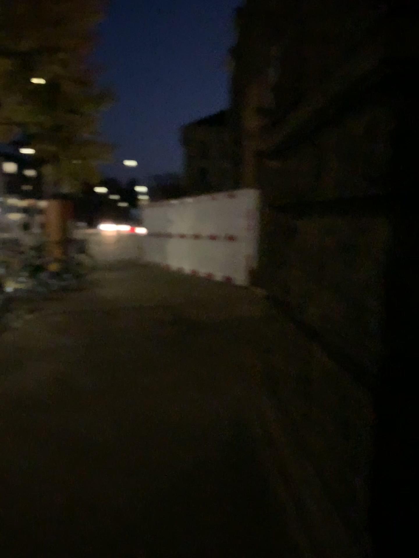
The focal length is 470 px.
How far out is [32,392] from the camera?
3.78 meters

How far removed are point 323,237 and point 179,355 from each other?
3.25m

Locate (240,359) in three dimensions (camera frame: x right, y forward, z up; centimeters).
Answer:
(31, 473, -87)

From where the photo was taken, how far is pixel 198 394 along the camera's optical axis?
3.73m

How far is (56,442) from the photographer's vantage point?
289cm

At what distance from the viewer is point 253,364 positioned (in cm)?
453

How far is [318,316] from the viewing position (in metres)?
1.90

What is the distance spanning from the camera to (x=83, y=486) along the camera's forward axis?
94.5 inches

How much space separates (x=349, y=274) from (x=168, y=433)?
1917mm

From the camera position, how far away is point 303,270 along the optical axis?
2.16 meters

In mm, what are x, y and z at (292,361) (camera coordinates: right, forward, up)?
(424, 2385, -450)

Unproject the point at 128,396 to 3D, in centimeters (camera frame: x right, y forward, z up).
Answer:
(-62, 366, -96)

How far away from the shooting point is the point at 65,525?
209cm

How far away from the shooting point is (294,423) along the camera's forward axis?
2.33 meters
